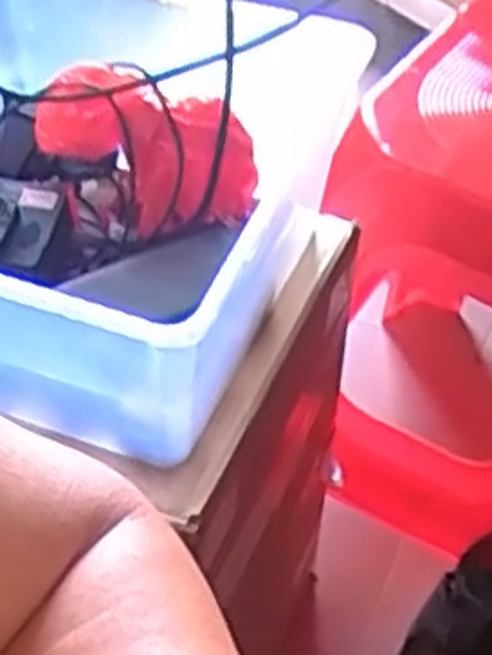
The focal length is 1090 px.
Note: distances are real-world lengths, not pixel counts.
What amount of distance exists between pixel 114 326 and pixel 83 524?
0.772ft

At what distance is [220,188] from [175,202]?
0.04 m

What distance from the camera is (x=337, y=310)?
0.85 meters

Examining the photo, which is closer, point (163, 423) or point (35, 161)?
point (163, 423)

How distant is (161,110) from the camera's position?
0.75m

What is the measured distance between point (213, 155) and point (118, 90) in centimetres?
7.8

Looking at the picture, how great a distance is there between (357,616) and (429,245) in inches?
18.79

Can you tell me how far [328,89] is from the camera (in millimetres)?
734

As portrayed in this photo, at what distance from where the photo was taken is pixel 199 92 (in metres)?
0.76

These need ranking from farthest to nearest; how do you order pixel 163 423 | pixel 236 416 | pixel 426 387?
1. pixel 426 387
2. pixel 236 416
3. pixel 163 423

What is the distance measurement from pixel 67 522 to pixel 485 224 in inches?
23.23

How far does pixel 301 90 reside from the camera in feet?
2.42

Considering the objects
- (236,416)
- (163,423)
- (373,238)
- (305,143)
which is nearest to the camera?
(163,423)

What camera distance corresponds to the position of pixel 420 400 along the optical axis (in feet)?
4.78

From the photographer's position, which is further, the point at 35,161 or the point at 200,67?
the point at 35,161

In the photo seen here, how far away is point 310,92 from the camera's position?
0.74 m

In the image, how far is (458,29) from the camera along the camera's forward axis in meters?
1.01

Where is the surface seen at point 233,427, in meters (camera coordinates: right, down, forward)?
(-0.008, 0.062, 0.672)

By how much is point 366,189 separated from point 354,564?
0.45 meters

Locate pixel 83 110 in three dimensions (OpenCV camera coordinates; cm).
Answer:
(-11.0, -14.7, 74.9)

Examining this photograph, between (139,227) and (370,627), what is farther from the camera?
(370,627)

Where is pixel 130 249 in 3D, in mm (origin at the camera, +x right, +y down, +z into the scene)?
(-81, -54, 765)

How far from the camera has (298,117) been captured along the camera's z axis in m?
0.75
